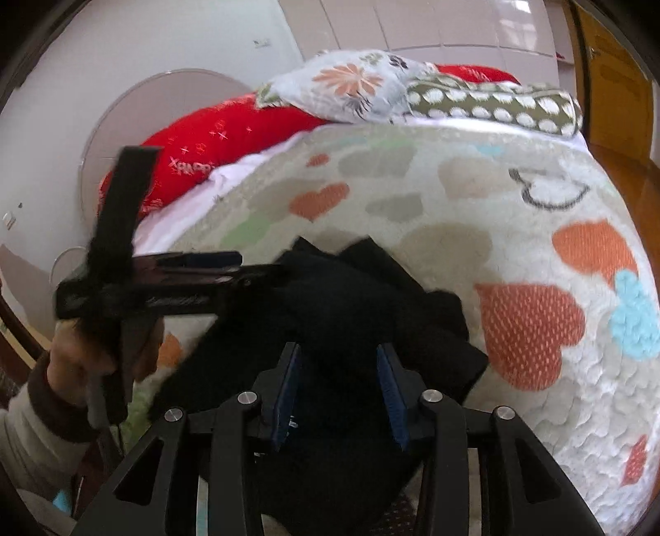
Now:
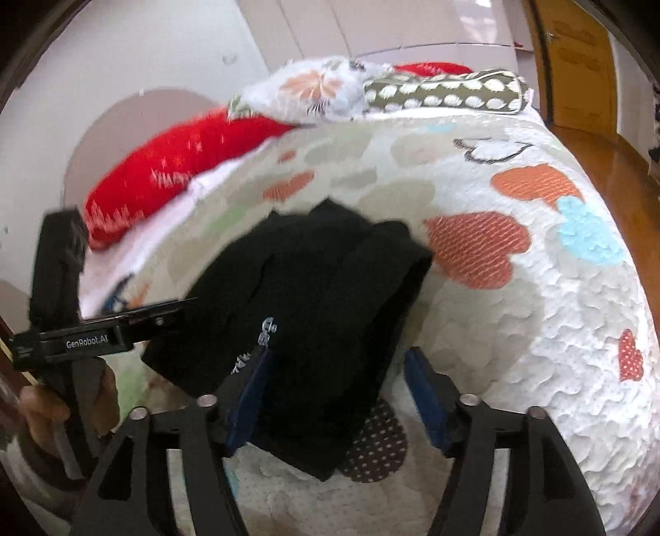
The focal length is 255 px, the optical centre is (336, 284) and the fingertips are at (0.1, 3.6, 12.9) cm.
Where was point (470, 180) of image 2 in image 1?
[529, 234]
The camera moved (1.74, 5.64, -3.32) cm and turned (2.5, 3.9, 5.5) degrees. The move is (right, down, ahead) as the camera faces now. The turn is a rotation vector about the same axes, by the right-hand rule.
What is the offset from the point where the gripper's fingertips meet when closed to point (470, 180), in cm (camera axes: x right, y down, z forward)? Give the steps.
In image 1: (529, 234)
Lens distortion: too large to triangulate
Estimated depth ≈ 22.7 cm
Right of the camera ≈ 14.2 cm
Down from the camera ≈ -11.0 cm
Offset = (right, down, depth) - fingertips = (14.2, -11.0, 22.7) - (0.1, 3.6, 12.9) = (14.1, -14.6, 9.8) cm
Would closing now pinch that exact spot? no
